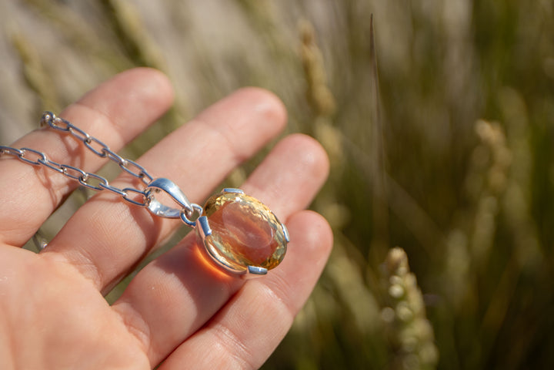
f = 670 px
Give me the longest visible dimension of the pendant bail at (171, 193). Answer in a sentence. End to end, the pendant bail at (171, 193) spans about 1.3 centimeters.
I'm curious how wide the faceted gemstone at (243, 232) is. Answer in a sentence. The width across the faceted gemstone at (243, 232) works out to 1.8 centimeters.
What is the true 3D distance from the faceted gemstone at (243, 232) to the pendant bail at (171, 193)? Answer in a sentence. The distance of the faceted gemstone at (243, 232) from the pendant bail at (171, 193) is about 2.1 centimeters.
